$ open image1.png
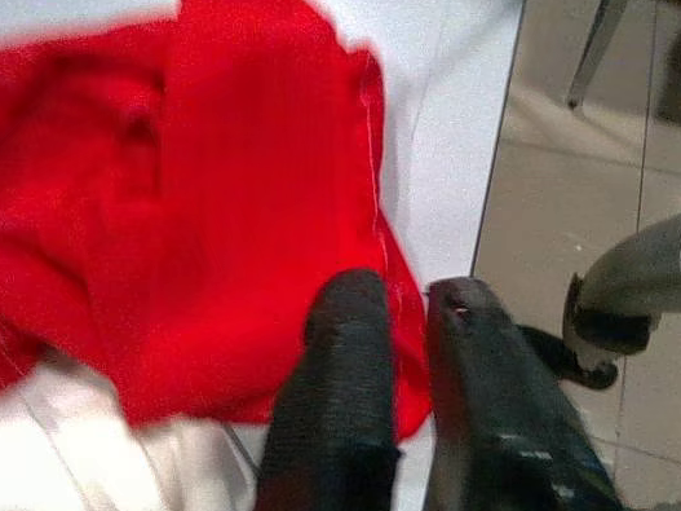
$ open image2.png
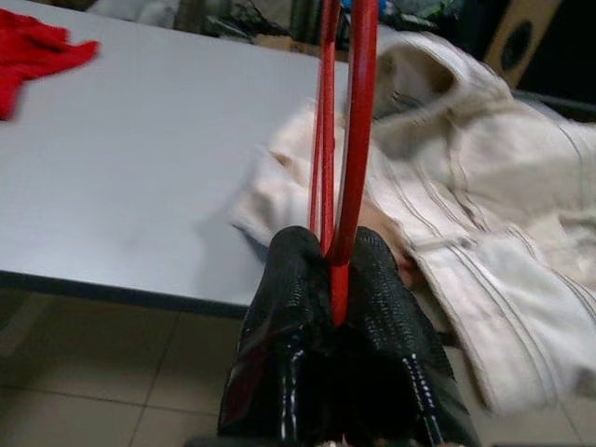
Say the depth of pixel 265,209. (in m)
About 0.246 m
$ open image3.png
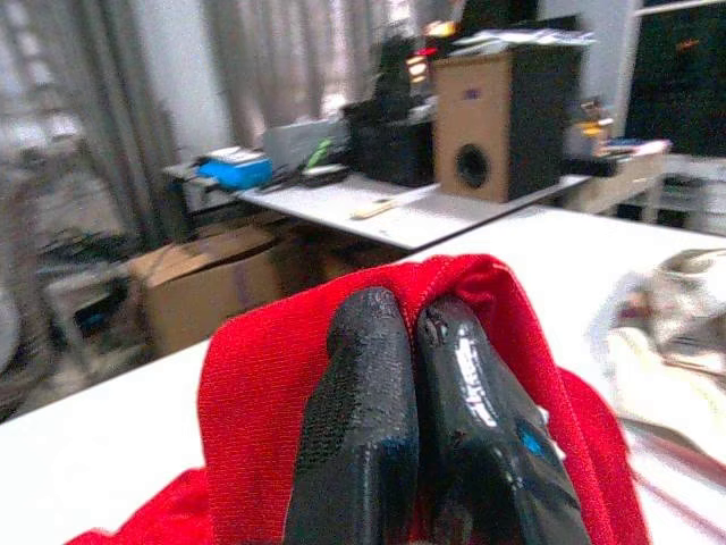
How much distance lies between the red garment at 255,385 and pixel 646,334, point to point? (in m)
About 0.478 m
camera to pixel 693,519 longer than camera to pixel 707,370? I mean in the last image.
No
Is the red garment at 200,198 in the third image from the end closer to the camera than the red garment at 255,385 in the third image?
No
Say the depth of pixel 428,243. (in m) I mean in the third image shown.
About 0.890 m
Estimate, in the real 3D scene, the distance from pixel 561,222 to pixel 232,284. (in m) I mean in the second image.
About 0.283 m
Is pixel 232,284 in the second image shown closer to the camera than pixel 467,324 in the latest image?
No
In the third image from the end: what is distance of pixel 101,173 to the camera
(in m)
About 0.202 m
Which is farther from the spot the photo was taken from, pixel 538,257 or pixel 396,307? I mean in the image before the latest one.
Pixel 538,257
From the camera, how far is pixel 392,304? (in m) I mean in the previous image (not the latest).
About 0.062 m
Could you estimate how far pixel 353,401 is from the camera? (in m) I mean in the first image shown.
About 0.061 m
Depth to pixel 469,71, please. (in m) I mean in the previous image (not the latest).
About 0.313 m
